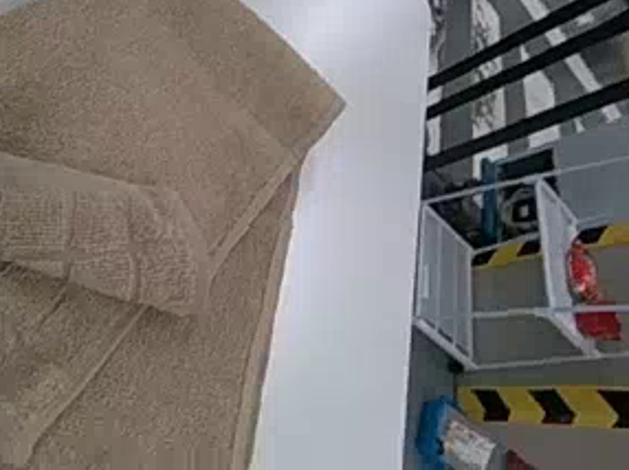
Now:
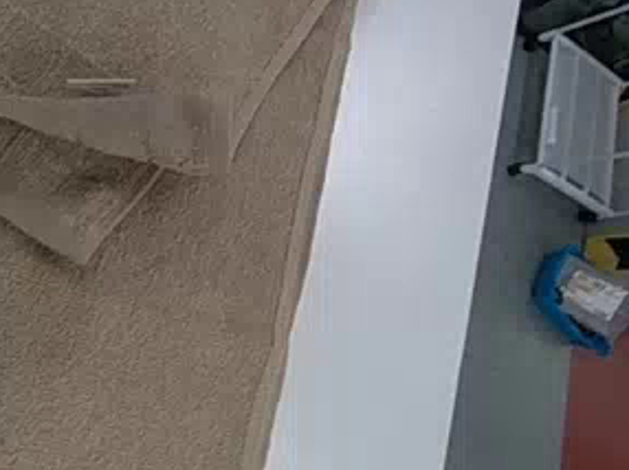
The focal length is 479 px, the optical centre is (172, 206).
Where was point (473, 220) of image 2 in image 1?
[398, 397]
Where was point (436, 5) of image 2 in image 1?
[359, 191]
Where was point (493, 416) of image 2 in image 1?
out of view
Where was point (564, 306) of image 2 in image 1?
[445, 456]
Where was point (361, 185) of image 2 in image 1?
[302, 360]
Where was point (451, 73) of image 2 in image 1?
[373, 253]
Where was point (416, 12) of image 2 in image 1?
[344, 195]
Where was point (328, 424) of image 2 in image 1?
out of view
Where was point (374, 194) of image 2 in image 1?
[313, 369]
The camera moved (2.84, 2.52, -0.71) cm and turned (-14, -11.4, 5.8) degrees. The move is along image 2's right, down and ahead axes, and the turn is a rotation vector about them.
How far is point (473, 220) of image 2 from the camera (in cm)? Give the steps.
Same point in image 1: (398, 397)
Lens distortion: small
With the camera's turn undone = (398, 397) rotated by (14, 11.4, -5.8) degrees = (523, 256)
Disparity in x = 523 - 473 = 50 px
Pixels from centre = 523 - 172 = 351 px
Depth = (focal length × move right - pixels from centre × move ahead) / disparity = (479 × 2.84 - 351 × (-0.71)) / 50 = (1360.36 - (-249.21)) / 50 = 1609.57 / 50 = 32.2 cm
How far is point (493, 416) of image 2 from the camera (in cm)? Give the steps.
Same point in image 1: out of view, so can't triangulate
Depth ≈ 141.1 cm
